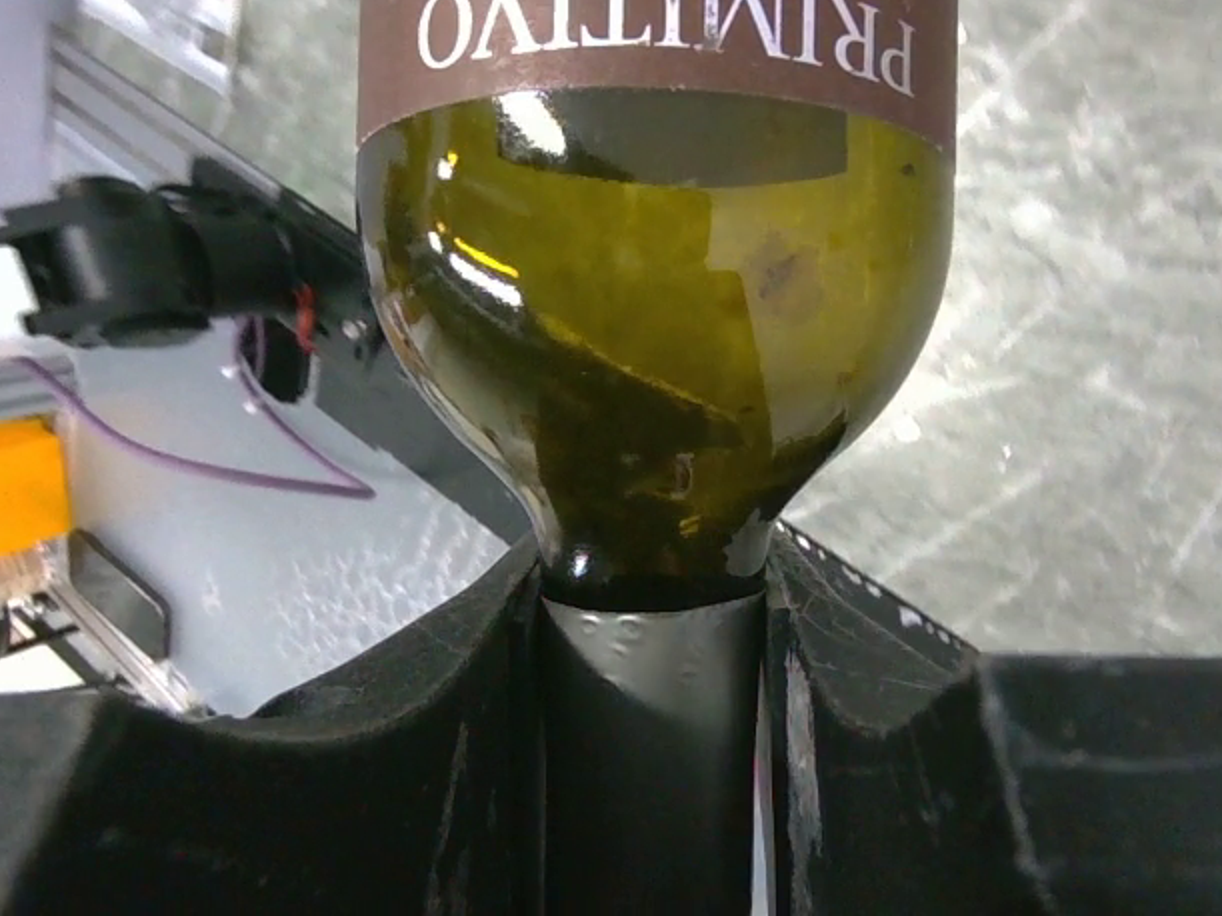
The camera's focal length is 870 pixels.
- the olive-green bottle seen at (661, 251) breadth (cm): 6
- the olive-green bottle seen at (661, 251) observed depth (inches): 3
